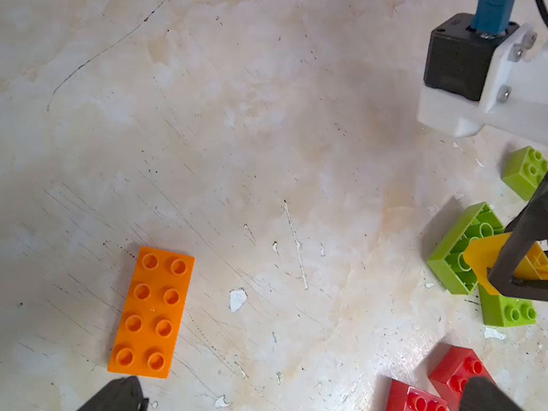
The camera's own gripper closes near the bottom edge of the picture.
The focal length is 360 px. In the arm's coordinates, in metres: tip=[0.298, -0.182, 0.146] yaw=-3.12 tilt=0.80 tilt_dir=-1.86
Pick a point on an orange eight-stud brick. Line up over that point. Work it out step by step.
Orange eight-stud brick: pixel (152, 311)
Going straight down, the gripper lands at: (229, 348)
Offset right in the picture ≈ -0.046 m
Offset up in the picture ≈ 0.020 m
Picture right, in the arm's axes = (cos(yaw), sin(yaw)) = (cos(-3.12), sin(-3.12)) = (-1.000, -0.022)
Picture up, in the arm's axes = (-sin(yaw), cos(yaw)) = (0.022, -1.000)
Move = offset right × picture right + offset up × picture up = -0.046 × (-1.000, -0.022) + 0.020 × (0.022, -1.000) = (0.046, -0.019) m
Goal = tip + move = (0.298, -0.182) + (0.046, -0.019) = (0.344, -0.201) m
Distance to move = √(0.046² + (-0.019)²) = 0.050 m
Lined up already (within 0.02 m)? 0.050 ≥ 0.02, so no
